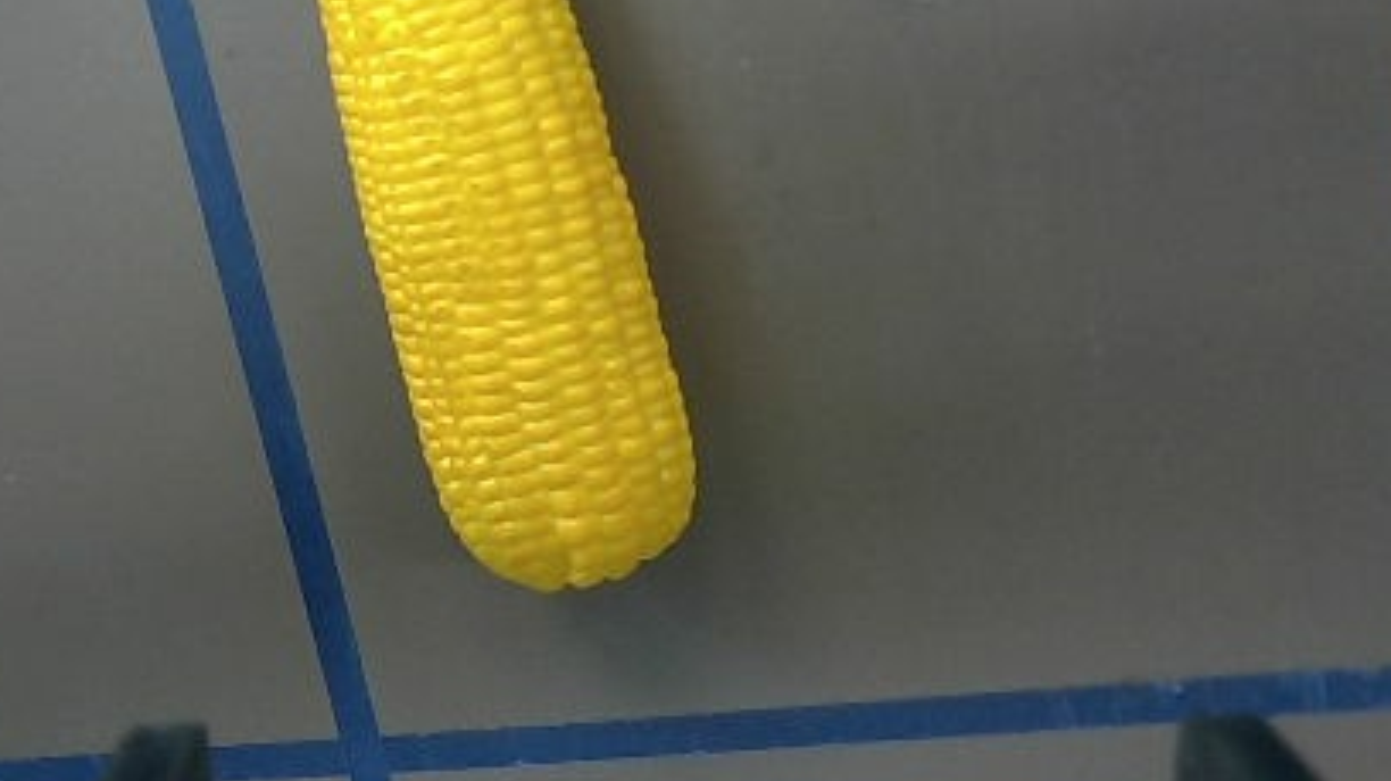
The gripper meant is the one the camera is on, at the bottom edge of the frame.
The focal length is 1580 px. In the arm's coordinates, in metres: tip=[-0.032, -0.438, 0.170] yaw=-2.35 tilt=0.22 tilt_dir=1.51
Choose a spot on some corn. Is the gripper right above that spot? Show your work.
Corn: at (499, 219)
Where the gripper would land: (757, 274)
Gap right in the picture ≈ -0.044 m
Gap up in the picture ≈ 0.020 m
Picture right, in the arm's axes = (cos(yaw), sin(yaw)) = (cos(-2.35), sin(-2.35)) = (-0.703, -0.711)
Picture up, in the arm's axes = (-sin(yaw), cos(yaw)) = (0.711, -0.703)
Move = gap right × picture right + gap up × picture up = -0.044 × (-0.703, -0.711) + 0.020 × (0.711, -0.703) = (0.045, 0.017) m
Target = tip + move = (-0.032, -0.438) + (0.045, 0.017) = (0.013, -0.421) m
Length of the move = √(0.045² + 0.017²) = 0.048 m
Lined up (within 0.02 m)? 0.048 ≥ 0.02, so no
